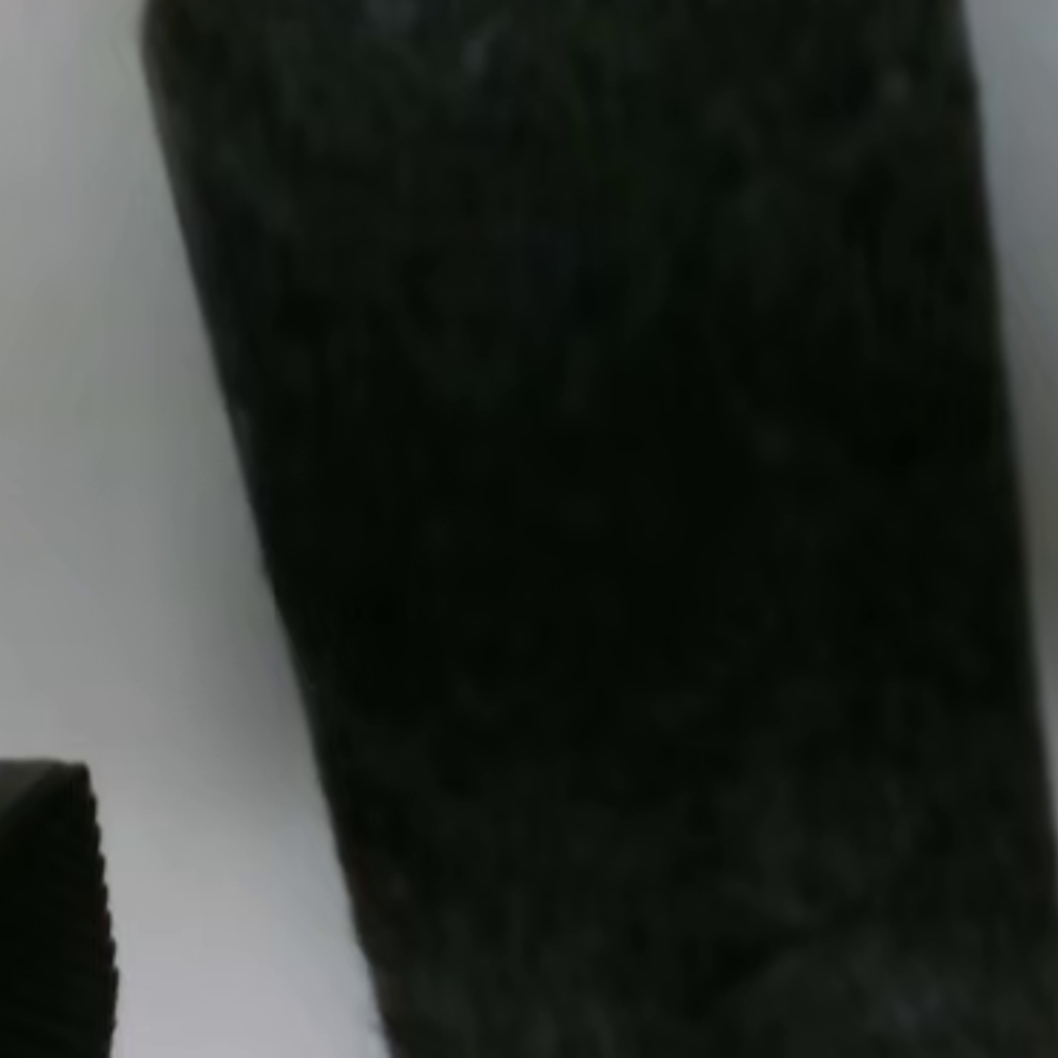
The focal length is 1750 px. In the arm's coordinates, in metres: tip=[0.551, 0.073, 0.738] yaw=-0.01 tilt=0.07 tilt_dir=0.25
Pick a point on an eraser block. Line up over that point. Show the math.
Eraser block: at (617, 426)
Going straight down, the gripper lands at: (704, 776)
Gap right in the image ≈ -0.006 m
Gap up in the image ≈ 0.026 m
Image right, in the arm's axes = (cos(yaw), sin(yaw)) = (cos(-0.01), sin(-0.01)) = (1.000, -0.010)
Image up, in the arm's axes = (-sin(yaw), cos(yaw)) = (0.010, 1.000)
Move = gap right × image right + gap up × image up = -0.006 × (1.000, -0.010) + 0.026 × (0.010, 1.000) = (-0.006, 0.026) m
Goal = tip + move = (0.551, 0.073) + (-0.006, 0.026) = (0.545, 0.099) m
Distance to move = √((-0.006)² + 0.026²) = 0.027 m
Lined up before the move (within 0.02 m)? 0.027 ≥ 0.02, so no
